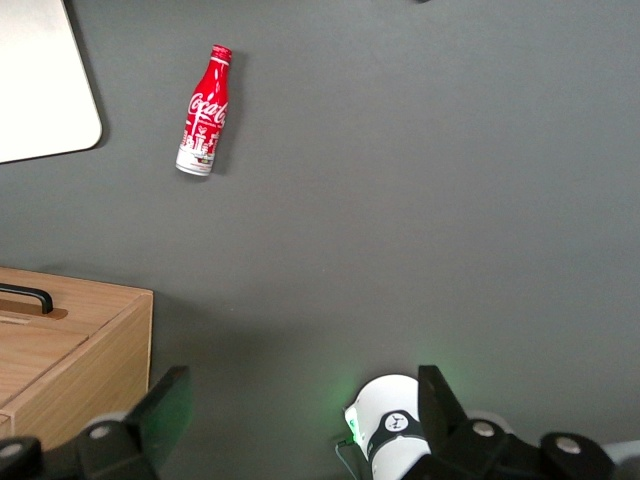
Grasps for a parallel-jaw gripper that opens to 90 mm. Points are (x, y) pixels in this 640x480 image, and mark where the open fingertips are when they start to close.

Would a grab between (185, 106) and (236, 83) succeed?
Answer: Yes

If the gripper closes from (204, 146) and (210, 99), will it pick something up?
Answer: No

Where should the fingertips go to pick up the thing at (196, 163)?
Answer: [[187, 105], [232, 120]]

